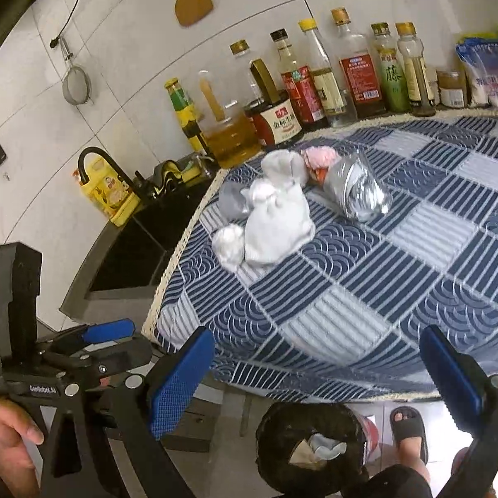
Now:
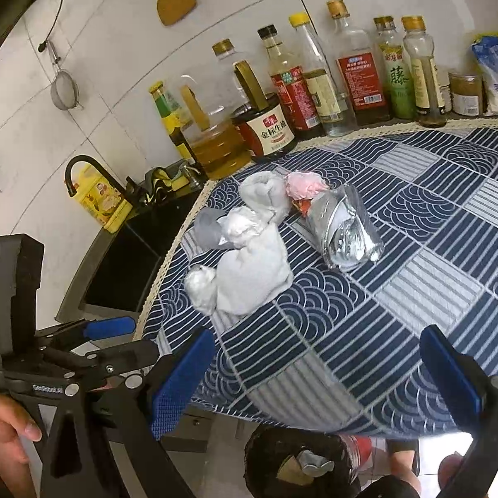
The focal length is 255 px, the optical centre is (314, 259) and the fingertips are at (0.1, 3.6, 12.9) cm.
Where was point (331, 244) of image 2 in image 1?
[350, 195]
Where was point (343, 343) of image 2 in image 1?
[366, 275]
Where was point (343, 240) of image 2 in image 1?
[360, 191]
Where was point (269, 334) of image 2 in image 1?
[296, 278]
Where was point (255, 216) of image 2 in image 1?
[277, 185]
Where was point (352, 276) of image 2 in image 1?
[367, 225]
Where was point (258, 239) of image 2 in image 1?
[284, 196]
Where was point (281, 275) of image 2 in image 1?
[305, 227]
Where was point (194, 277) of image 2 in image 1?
[224, 233]
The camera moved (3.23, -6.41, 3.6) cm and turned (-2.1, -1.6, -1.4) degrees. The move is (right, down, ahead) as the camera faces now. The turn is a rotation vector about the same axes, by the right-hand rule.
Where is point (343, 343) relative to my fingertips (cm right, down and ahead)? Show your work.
Match in image 1: (366, 275)
Lens distortion: small
With the camera's turn undone = (366, 275) rotated by (2.1, 1.6, 1.4) degrees = (373, 267)
Shift in y = 267 - 343 = -76 px
Pixels from centre = 267 - 259 = 8 px
Depth = (focal length * move down - pixels from centre * move ahead) / shift = (255 * (-6.41) - 8 * 3.6) / (-76) = (-1634.55 - 28.8) / (-76) = -1663.35 / (-76) = 21.9 cm
Right of the camera: about 2.5 cm
Down from the camera: about 7.5 cm
Offset = (right, down, depth) - fingertips = (2.5, 7.5, 21.9) - (0.1, 3.6, 12.9) = (2.4, 3.9, 9.0) cm
Is that point where the fingertips would close? no
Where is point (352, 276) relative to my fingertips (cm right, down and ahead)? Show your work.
Match in image 1: (367, 225)
Lens distortion: small
With the camera's turn undone = (367, 225) rotated by (2.1, 1.6, 1.4) degrees = (376, 217)
Shift in y = 217 - 276 = -59 px
Pixels from centre = 217 - 259 = -42 px
Depth = (focal length * move down - pixels from centre * move ahead) / shift = (255 * (-6.41) - (-42) * 3.6) / (-59) = (-1634.55 - (-151.2)) / (-59) = -1483.35 / (-59) = 25.1 cm
Right of the camera = (x - centre x) * depth / focal length = (352 - 314) * 25.1 / 255 = 3.7 cm
Down from the camera = (y - centre y) * depth / focal length = (276 - 259) * 25.1 / 255 = 1.7 cm
Offset = (right, down, depth) - fingertips = (3.7, 1.7, 25.1) - (0.1, 3.6, 12.9) = (3.6, -1.9, 12.2) cm
Is that point where the fingertips would close? no
